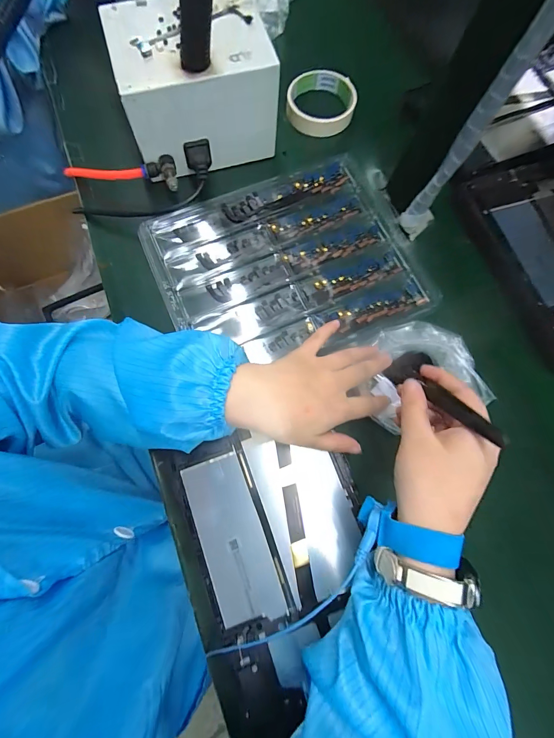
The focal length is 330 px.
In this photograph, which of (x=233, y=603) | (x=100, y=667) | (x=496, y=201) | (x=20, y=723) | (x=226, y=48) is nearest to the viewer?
(x=20, y=723)

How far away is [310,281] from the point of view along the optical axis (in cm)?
37.0

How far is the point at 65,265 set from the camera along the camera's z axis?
752mm

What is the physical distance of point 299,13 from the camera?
620 millimetres

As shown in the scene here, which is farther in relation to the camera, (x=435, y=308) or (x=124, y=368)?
(x=435, y=308)

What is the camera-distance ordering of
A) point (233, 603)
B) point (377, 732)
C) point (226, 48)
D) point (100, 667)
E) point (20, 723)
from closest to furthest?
point (20, 723) → point (377, 732) → point (100, 667) → point (233, 603) → point (226, 48)

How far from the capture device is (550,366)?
380mm

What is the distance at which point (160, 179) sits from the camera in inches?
15.50

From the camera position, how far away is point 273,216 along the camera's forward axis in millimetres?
382

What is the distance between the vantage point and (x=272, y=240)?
0.377 meters

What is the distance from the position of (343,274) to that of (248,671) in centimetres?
37.6

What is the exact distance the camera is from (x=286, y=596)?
0.276 metres

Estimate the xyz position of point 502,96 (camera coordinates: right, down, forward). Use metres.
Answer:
(0.170, -0.210, 0.261)

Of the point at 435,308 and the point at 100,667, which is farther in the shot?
the point at 435,308

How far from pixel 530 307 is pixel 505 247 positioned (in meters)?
0.076

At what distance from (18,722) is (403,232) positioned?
497 millimetres

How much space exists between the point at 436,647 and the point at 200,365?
0.227 meters

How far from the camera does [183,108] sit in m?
0.323

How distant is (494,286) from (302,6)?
65.5 cm

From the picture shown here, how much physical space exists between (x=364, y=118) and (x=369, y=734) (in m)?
0.564

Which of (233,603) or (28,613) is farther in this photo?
(233,603)

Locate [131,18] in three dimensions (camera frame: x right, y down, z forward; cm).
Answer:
(-14.9, -35.5, 32.0)

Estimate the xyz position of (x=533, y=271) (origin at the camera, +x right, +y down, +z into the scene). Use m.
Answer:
(0.278, -0.108, 0.378)
